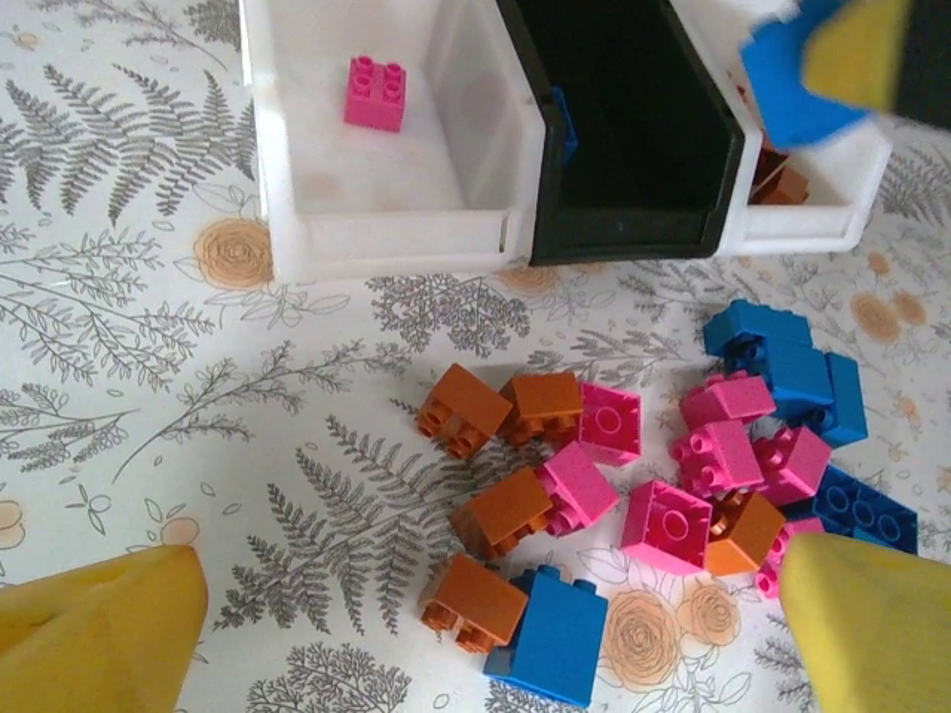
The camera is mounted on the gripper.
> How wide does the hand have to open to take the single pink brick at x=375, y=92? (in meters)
Around 0.032 meters across.
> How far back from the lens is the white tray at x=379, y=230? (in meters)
0.253 meters from the camera.
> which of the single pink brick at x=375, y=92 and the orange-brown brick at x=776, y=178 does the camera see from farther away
The orange-brown brick sits farther back.
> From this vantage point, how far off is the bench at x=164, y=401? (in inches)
About 9.3 inches.
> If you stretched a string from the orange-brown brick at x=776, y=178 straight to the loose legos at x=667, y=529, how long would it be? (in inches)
roughly 10.1 inches
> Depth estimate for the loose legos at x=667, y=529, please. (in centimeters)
Its depth is about 26.1 centimeters.
